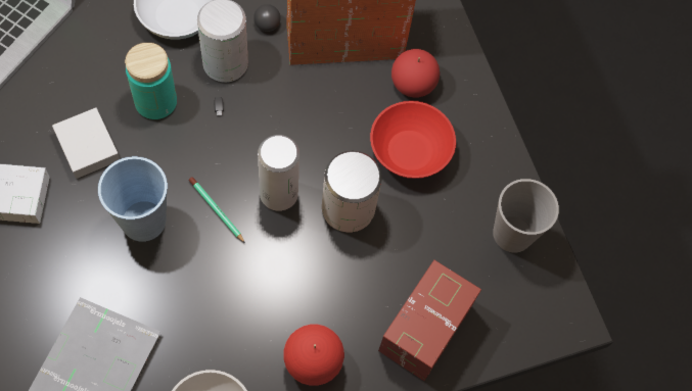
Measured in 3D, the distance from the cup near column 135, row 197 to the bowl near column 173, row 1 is 1.1ft.
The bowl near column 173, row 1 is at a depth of 4.9ft.
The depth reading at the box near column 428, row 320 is 4.1ft.
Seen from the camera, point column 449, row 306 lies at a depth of 4.2ft.
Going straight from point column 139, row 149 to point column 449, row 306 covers 1.6ft.
